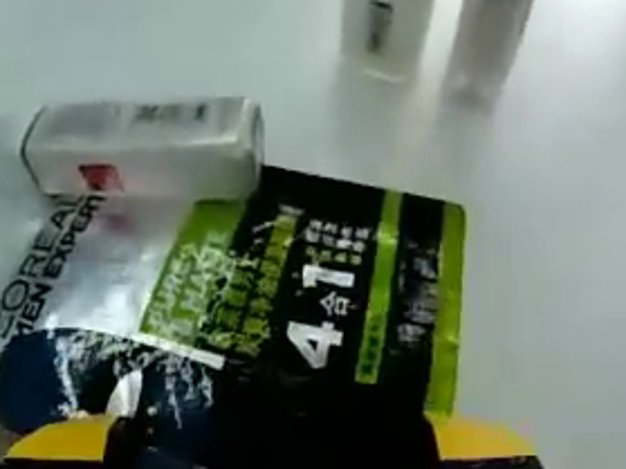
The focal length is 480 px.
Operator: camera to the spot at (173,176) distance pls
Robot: 0.150 metres
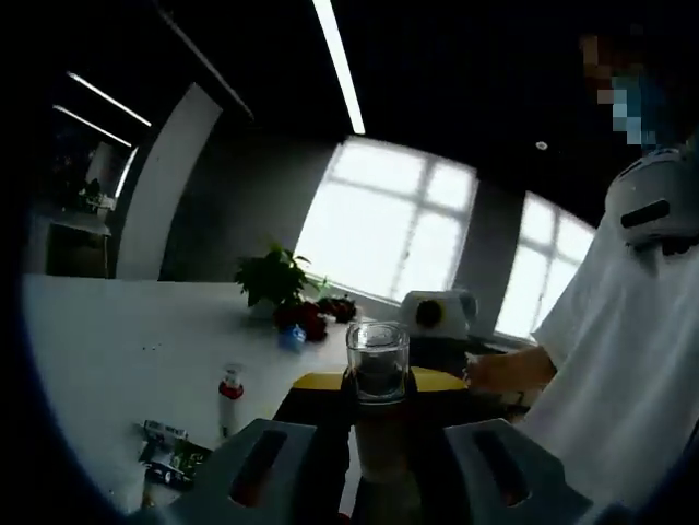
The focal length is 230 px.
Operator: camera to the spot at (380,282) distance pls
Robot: 2.360 metres
